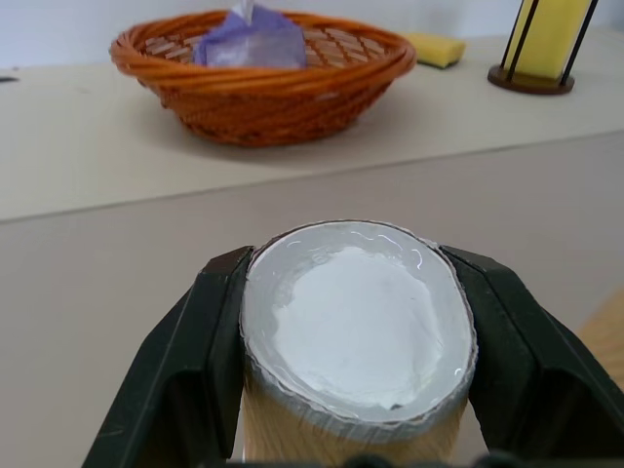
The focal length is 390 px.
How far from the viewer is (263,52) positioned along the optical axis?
0.342m

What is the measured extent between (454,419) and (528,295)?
0.025 metres

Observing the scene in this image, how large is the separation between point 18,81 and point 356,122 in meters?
0.435

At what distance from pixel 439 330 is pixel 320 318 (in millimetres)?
23

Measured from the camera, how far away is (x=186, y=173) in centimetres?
30.0

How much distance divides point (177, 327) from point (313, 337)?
0.025m

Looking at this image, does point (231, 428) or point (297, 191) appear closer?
point (231, 428)

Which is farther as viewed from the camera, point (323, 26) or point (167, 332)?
point (323, 26)

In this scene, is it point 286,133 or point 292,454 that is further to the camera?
point 286,133

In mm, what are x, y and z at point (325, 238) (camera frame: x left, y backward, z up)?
(-3, -93, -1)

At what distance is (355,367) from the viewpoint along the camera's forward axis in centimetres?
6.9

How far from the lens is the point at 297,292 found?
82 millimetres

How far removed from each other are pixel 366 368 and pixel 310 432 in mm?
14

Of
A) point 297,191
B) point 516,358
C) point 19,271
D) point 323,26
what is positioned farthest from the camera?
point 323,26

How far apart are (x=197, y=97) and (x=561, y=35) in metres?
0.428

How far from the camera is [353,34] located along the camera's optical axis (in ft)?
1.435

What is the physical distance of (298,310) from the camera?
0.079 meters

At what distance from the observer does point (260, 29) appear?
339 millimetres

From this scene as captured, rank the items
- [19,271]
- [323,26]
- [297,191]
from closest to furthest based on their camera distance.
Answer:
[19,271]
[297,191]
[323,26]

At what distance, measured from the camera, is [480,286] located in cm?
7.4

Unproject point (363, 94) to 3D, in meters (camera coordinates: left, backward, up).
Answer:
(-0.041, -0.312, 0.115)

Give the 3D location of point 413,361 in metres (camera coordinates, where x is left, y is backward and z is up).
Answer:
(-0.018, -0.069, -0.023)

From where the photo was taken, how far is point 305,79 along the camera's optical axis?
0.874ft
